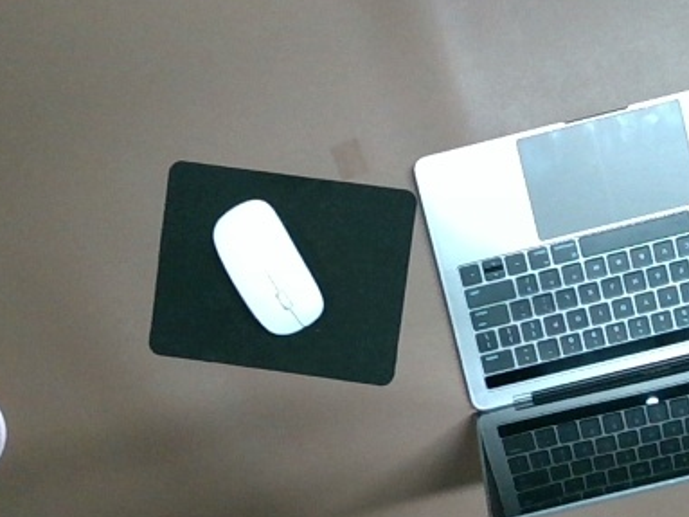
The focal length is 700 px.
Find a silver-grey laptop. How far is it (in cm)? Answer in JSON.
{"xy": [625, 242], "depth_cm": 55.9}
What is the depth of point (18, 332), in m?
0.583
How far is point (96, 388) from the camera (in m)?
0.584
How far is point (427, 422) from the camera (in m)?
0.578
